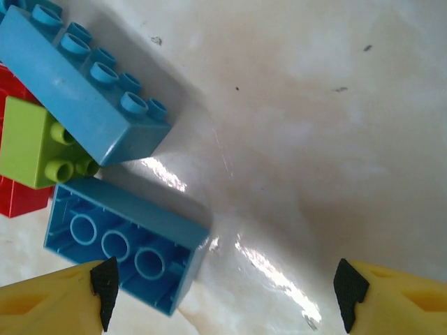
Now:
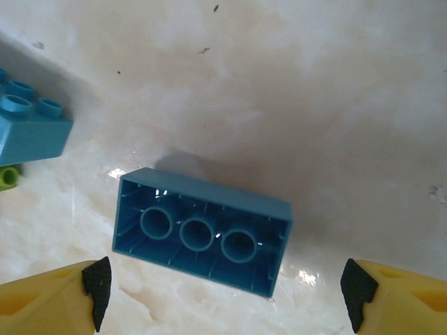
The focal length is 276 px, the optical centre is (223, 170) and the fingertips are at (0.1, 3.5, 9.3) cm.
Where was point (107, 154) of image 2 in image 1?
[199, 170]
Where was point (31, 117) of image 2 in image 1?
[142, 119]
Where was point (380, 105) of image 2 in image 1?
out of view
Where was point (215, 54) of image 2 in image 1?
[352, 96]
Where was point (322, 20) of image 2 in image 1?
out of view
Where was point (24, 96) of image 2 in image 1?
[138, 94]
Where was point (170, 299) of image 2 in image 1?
[225, 330]
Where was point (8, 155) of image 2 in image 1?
[112, 156]
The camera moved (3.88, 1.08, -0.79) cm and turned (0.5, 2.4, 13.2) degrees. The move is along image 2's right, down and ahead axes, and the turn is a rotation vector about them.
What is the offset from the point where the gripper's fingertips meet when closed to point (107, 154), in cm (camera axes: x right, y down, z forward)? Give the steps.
In image 1: (199, 170)
Lens distortion: small
Without the rotation = (199, 170) rotated by (-0.5, -2.4, -13.2) degrees = (188, 179)
Parallax in x = 188 - 107 = 81 px
Pixels from centre = 188 - 223 = -35 px
Depth = (focal length * move right - pixels from centre * move ahead) / parallax = (276 * 3.88 - (-35) * (-0.79)) / 81 = (1070.88 - 27.65) / 81 = 1043.23 / 81 = 12.9 cm
Right of the camera = (x - centre x) * depth / focal length = (107 - 223) * 12.9 / 276 = -5.4 cm
Down from the camera = (y - centre y) * depth / focal length = (154 - 170) * 12.9 / 276 = -0.7 cm
From the fingertips = (right, down, depth) - fingertips = (-5.4, -0.7, 12.9) - (0.1, 3.5, 9.3) = (-5.5, -4.2, 3.6) cm
Would closing now pinch that exact spot? no
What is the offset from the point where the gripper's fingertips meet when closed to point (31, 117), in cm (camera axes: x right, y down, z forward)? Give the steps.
In image 1: (142, 119)
Lens distortion: small
Without the rotation = (142, 119) rotated by (-0.5, -2.4, -13.2) degrees = (120, 142)
Parallax in x = 120 - 31 = 89 px
Pixels from centre = 120 - 223 = -103 px
Depth = (focal length * move right - pixels from centre * move ahead) / parallax = (276 * 3.88 - (-103) * (-0.79)) / 89 = (1070.88 - 81.37) / 89 = 989.51 / 89 = 11.1 cm
Right of the camera = (x - centre x) * depth / focal length = (31 - 223) * 11.1 / 276 = -7.7 cm
Down from the camera = (y - centre y) * depth / focal length = (117 - 170) * 11.1 / 276 = -2.1 cm
From the fingertips = (right, down, depth) - fingertips = (-7.7, -2.1, 11.1) - (0.1, 3.5, 9.3) = (-7.8, -5.6, 1.8) cm
Would closing now pinch that exact spot? no
